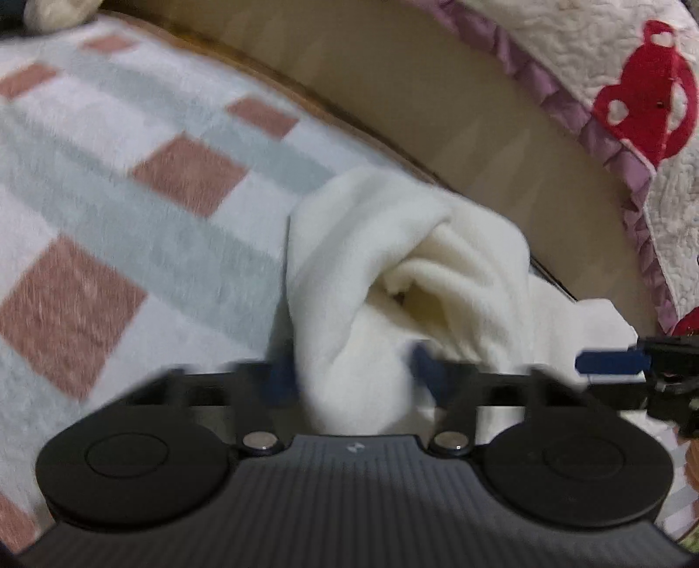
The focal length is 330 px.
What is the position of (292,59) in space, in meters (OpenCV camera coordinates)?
(-0.084, -0.293, 0.378)

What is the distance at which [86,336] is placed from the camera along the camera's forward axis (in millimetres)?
113

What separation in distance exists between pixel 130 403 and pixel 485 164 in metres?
0.469

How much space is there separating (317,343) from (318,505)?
0.261ft

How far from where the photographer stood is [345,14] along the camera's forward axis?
321mm

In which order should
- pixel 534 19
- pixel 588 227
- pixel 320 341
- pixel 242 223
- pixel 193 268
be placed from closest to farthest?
1. pixel 320 341
2. pixel 193 268
3. pixel 242 223
4. pixel 534 19
5. pixel 588 227

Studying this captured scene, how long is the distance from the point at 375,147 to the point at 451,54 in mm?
161

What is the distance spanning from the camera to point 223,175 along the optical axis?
0.737 feet

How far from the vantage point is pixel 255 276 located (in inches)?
7.52

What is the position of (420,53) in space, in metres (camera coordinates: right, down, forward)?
(0.085, -0.273, 0.339)

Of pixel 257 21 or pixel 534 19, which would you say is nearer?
pixel 534 19

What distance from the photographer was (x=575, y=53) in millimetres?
269

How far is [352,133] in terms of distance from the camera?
0.389 m

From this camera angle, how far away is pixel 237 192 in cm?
22.3

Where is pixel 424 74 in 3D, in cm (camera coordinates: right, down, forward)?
(9.1, -25.2, 35.7)

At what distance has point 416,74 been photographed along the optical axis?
0.360 meters

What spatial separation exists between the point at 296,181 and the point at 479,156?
0.924ft

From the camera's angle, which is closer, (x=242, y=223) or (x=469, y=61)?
(x=242, y=223)

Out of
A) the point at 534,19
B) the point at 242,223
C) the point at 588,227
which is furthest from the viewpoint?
the point at 588,227

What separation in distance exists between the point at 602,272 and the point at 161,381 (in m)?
0.650

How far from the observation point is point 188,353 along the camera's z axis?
0.141 metres

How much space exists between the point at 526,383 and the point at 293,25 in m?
0.467

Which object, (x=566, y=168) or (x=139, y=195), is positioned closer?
(x=139, y=195)
